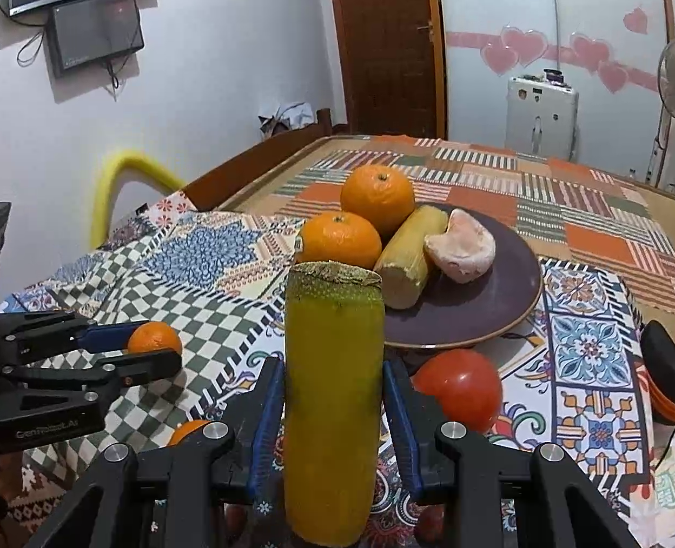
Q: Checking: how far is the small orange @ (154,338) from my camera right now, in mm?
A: 180 mm
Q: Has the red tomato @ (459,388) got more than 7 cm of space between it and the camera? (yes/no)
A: yes
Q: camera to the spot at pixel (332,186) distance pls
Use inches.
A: 36.2 in
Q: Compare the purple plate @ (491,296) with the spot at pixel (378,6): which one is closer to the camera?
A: the purple plate @ (491,296)
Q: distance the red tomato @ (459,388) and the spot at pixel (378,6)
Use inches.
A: 112.4 in
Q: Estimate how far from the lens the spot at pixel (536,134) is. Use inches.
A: 53.1 in
